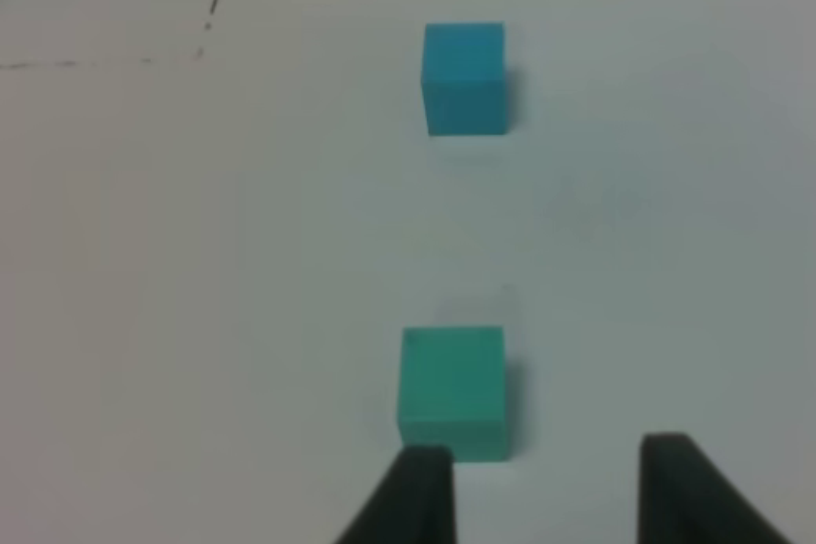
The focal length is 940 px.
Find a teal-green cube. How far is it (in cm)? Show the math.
Position in the image: (452, 392)
Endpoints: (454, 326), (454, 460)
Span in the image = 460 - 326 = 134 px
Physical span ~ 5.2 cm
Depth = focal length * physical span / span in the image = 940 * 5.2 / 134 = 36.5 cm
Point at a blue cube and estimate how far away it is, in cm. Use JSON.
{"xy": [466, 79], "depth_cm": 45.2}
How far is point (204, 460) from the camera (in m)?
0.379
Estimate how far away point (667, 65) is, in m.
0.516
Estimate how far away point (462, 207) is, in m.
0.457
